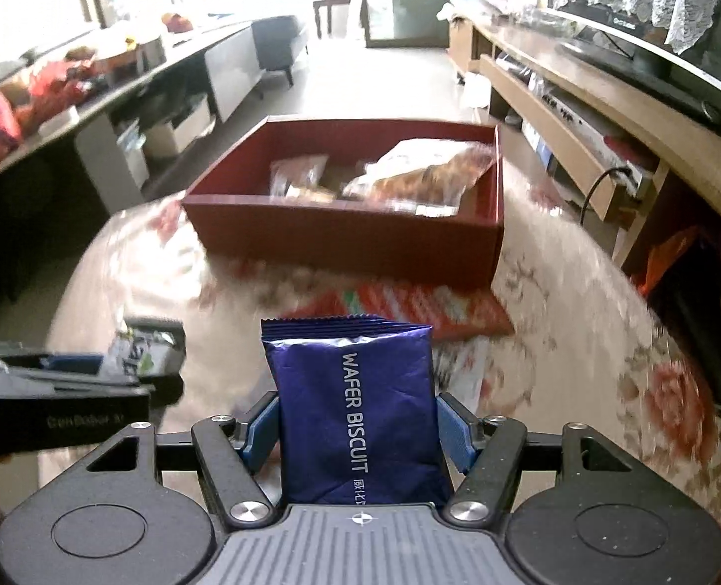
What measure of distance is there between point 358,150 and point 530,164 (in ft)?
1.64

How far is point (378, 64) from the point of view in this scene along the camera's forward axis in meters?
1.85

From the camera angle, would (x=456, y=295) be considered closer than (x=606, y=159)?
Yes

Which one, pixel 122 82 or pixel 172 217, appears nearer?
pixel 172 217

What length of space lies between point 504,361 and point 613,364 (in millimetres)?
93

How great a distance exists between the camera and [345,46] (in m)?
2.32

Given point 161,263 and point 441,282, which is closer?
point 441,282

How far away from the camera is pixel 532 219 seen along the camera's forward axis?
13.64 inches

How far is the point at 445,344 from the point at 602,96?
392mm

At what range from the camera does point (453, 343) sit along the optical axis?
25.1 centimetres

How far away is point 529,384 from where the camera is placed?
23.7 cm

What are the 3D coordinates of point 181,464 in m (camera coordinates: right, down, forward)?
(-0.046, 0.043, 0.080)

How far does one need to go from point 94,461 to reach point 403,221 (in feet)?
0.76

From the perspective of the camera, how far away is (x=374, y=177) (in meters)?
0.30

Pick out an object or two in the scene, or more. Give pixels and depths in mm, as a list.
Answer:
- dark blue wafer biscuit pack [355,408]: 121 mm
- red box [348,229]: 278 mm

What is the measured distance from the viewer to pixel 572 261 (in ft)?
1.00

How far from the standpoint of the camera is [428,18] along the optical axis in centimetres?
213.4

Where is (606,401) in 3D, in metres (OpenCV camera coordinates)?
(0.179, 0.076, 0.219)
